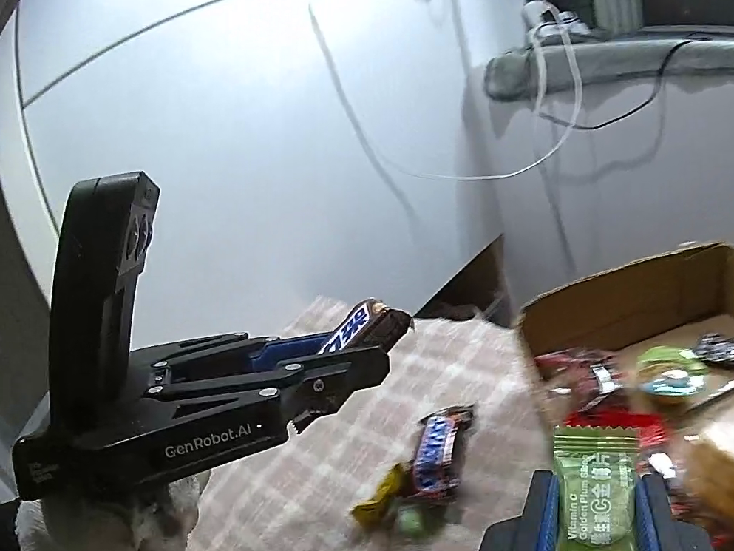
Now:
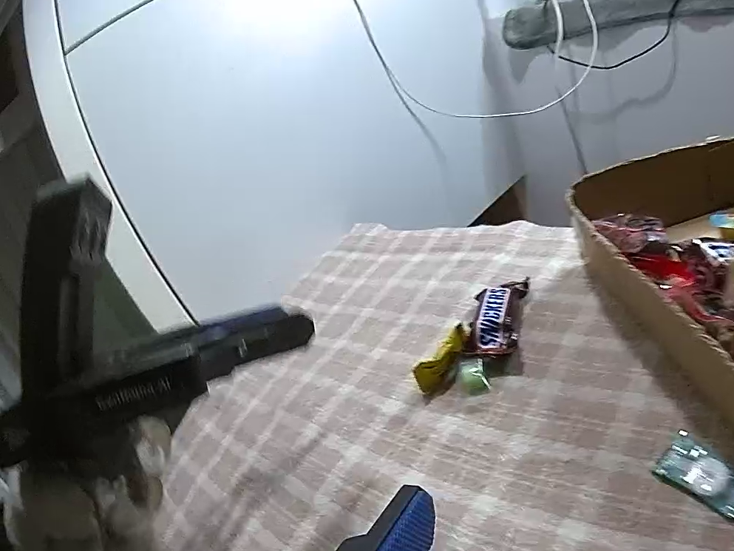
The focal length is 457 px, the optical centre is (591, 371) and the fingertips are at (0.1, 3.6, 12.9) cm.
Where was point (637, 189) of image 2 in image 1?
[598, 307]
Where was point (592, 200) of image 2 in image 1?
[544, 328]
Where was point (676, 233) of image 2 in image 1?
[639, 355]
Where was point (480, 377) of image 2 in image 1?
[418, 525]
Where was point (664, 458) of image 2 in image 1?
out of view
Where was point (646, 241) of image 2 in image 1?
[595, 393]
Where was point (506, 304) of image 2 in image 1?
[448, 441]
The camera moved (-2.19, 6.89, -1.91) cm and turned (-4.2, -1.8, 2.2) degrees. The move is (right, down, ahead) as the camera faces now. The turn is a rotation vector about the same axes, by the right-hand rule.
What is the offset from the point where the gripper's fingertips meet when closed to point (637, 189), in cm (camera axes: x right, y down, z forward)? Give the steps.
Same point in image 1: (598, 307)
Lens distortion: too large to triangulate
Depth: about 31.3 cm
Right of the camera: about 3.4 cm
Down from the camera: about -13.2 cm
Offset = (right, down, depth) - fingertips = (3.4, -13.2, 31.3) - (0.1, 3.6, 12.9) = (3.3, -16.8, 18.4) cm
If I closed now, would that point be between the fingertips? no
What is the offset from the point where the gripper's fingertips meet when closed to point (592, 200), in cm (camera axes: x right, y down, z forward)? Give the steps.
Same point in image 1: (544, 328)
Lens distortion: too large to triangulate
Depth: about 30.3 cm
Right of the camera: about 0.1 cm
Down from the camera: about -11.9 cm
Offset = (right, down, depth) - fingertips = (0.1, -11.9, 30.3) - (0.1, 3.6, 12.9) = (0.0, -15.5, 17.4) cm
If I closed now, would that point be between the fingertips? no
